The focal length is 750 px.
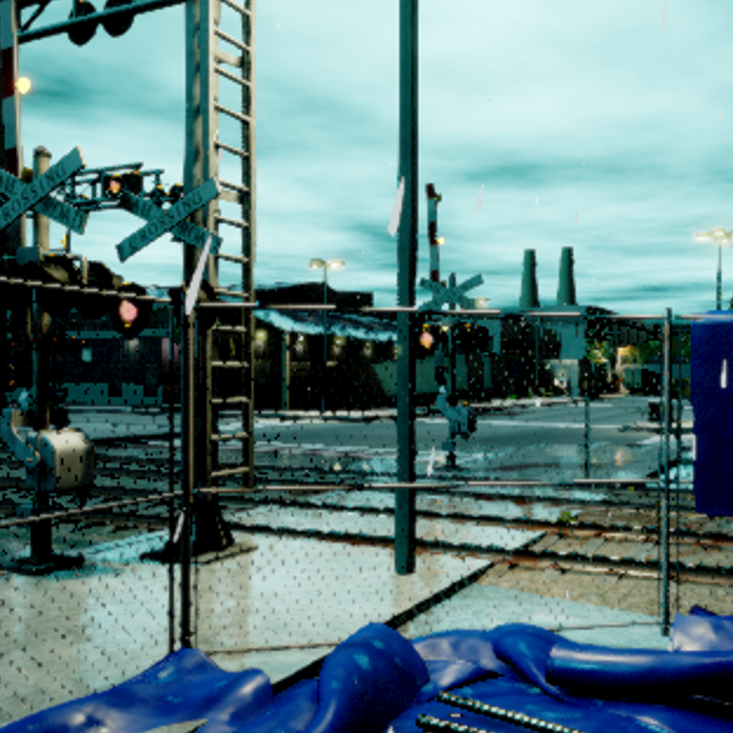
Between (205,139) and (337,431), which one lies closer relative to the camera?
(205,139)

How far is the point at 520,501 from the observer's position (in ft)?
46.0

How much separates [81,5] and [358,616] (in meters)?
10.9

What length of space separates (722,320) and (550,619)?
357cm

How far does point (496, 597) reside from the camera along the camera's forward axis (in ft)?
28.0

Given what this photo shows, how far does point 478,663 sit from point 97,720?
9.56 feet

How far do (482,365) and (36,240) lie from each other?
155 ft

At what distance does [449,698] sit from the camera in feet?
16.8

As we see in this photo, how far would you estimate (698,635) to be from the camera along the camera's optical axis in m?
6.09

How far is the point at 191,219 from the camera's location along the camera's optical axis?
1044cm

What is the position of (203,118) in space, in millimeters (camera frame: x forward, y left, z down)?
(10071, 1973, -3108)

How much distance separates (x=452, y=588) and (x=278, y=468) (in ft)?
38.3

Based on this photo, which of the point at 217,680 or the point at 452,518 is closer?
the point at 217,680

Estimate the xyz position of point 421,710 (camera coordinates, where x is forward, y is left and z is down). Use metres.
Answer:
(5.40, -0.42, 2.51)

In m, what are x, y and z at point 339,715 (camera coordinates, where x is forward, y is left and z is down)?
(4.45, 0.13, 2.06)

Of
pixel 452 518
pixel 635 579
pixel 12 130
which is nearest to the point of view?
pixel 635 579

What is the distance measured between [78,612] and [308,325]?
4884 cm

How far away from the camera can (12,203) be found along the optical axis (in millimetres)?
10149

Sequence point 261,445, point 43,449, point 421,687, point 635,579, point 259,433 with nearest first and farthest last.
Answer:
point 421,687 → point 635,579 → point 43,449 → point 261,445 → point 259,433

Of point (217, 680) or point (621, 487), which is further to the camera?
point (621, 487)

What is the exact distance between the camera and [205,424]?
32.7ft

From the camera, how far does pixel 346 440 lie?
32111 mm

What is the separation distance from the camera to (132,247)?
410 inches
